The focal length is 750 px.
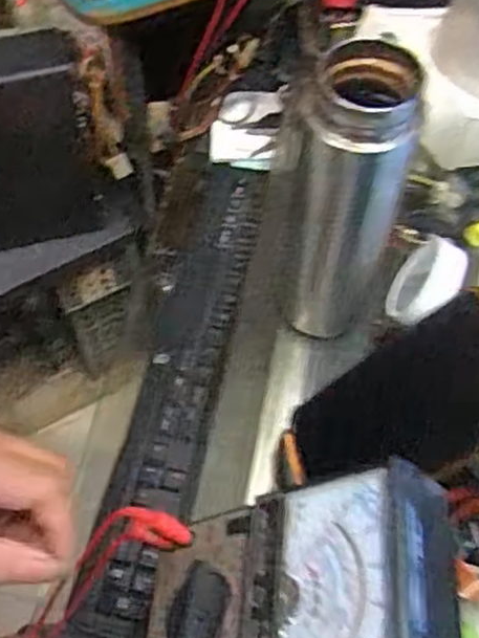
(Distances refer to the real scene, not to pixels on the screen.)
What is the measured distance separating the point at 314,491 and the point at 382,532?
0.046 meters

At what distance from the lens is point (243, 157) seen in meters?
0.815

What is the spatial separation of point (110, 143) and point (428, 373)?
55.1 centimetres

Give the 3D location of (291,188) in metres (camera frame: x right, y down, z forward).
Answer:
(0.048, -0.120, 0.700)

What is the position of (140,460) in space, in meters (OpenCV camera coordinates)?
(-0.083, 0.120, 0.630)

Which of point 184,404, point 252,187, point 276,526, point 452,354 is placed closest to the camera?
point 276,526

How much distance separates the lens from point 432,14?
562mm

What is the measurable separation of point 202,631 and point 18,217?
755mm

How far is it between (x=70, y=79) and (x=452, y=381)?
0.555 m

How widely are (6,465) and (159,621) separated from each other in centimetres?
13.6

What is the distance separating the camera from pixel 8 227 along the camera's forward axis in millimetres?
1025

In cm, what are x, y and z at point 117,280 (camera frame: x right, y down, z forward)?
(-18.6, -5.9, 114.3)

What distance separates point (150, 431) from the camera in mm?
639

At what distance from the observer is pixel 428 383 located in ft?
1.701

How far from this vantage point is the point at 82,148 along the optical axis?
0.929 meters

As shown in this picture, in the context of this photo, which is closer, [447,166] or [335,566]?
[335,566]

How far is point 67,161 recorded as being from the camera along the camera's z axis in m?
0.941

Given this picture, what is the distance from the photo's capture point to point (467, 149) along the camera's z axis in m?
0.510

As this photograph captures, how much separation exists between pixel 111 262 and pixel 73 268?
0.223ft

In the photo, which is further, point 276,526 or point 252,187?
point 252,187

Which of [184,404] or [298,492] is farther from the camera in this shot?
[184,404]

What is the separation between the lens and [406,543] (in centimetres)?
32.7

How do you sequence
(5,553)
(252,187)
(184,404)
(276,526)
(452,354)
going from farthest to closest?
(252,187)
(184,404)
(452,354)
(276,526)
(5,553)
